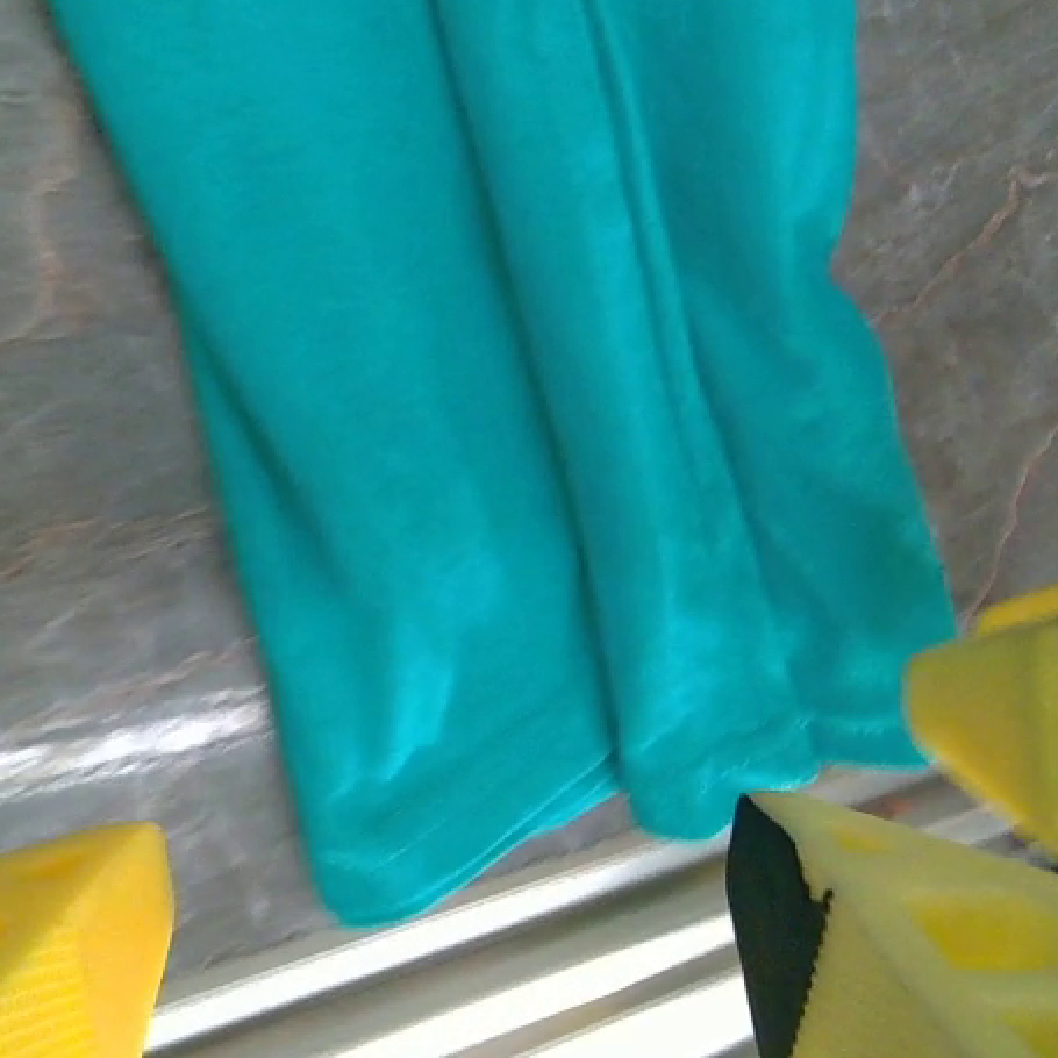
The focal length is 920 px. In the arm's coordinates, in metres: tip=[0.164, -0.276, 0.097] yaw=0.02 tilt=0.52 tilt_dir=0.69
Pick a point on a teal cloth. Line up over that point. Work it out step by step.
Teal cloth: pixel (496, 208)
Where the gripper would land: (273, 648)
Offset right in the image ≈ 0.044 m
Offset up in the image ≈ 0.079 m
Image right, in the arm's axes = (cos(yaw), sin(yaw)) = (cos(0.02), sin(0.02)) = (1.000, 0.020)
Image up, in the arm's axes = (-sin(yaw), cos(yaw)) = (-0.020, 1.000)
Move = offset right * image right + offset up * image up = 0.044 * (1.000, 0.020) + 0.079 * (-0.020, 1.000) = (0.042, 0.080) m
Goal = tip + move = (0.164, -0.276) + (0.042, 0.080) = (0.206, -0.196) m
Distance to move = sqrt(0.042^2 + 0.080^2) = 0.090 m
Lined up already (within 0.02 m)? 0.090 >= 0.02, so no
